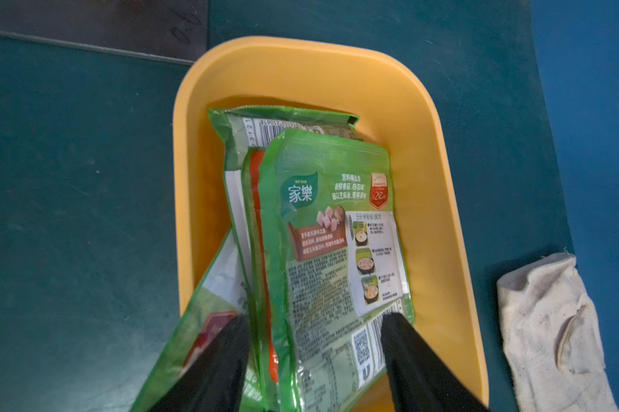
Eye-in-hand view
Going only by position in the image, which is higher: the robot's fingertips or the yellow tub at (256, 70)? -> In the image, the yellow tub at (256, 70) appears higher than the robot's fingertips.
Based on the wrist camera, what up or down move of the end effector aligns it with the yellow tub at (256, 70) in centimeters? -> In end-effector coordinates, the vertical delta from the gripper's pointing axis to the yellow tub at (256, 70) is 8.8 cm up.
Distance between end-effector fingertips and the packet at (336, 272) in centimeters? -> The separation between the fingertips and the packet at (336, 272) measures 4.8 cm.
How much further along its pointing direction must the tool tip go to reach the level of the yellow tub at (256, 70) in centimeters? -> Depth-wise, along the approach, the yellow tub at (256, 70) lies in front of the fingers by 9.9 cm.
